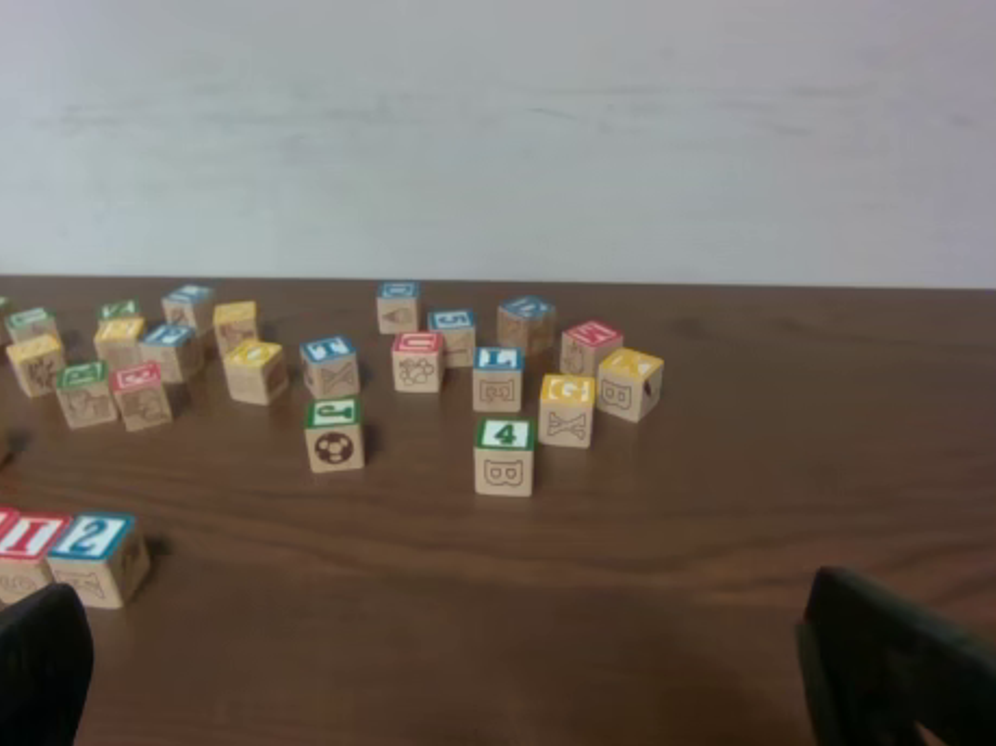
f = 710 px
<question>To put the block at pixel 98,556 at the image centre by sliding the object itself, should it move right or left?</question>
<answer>Right</answer>
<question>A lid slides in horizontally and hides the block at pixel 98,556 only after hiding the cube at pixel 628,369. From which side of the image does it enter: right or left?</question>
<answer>Right</answer>
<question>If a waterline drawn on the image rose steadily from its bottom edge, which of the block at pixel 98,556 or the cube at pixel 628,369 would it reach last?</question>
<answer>The cube</answer>
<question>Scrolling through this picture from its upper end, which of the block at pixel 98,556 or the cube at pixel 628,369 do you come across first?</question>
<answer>The cube</answer>
